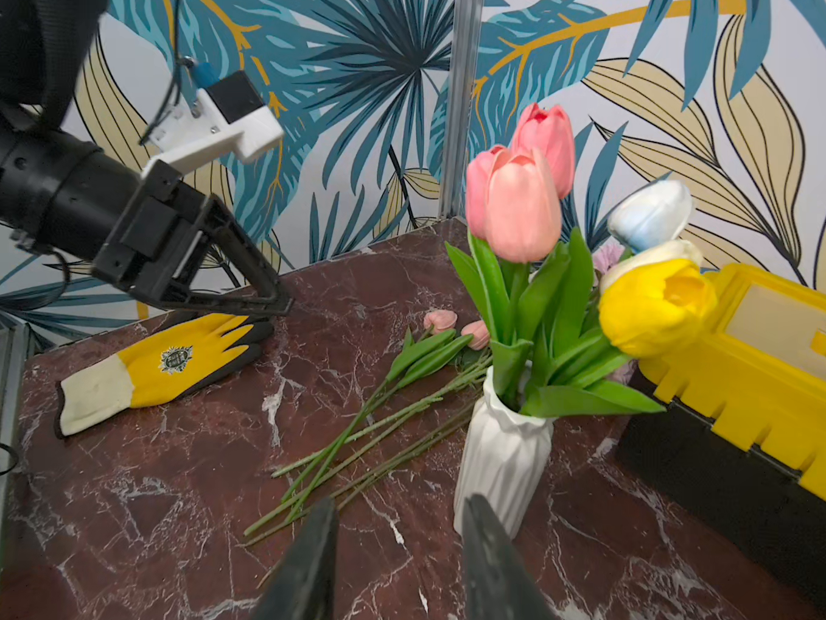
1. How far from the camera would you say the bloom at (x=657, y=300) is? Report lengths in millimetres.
~150 mm.
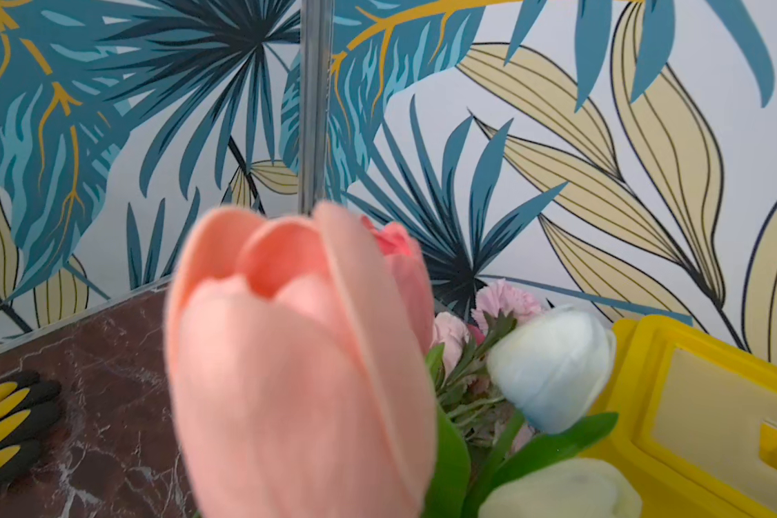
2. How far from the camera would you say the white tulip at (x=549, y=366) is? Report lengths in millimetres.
~158 mm.
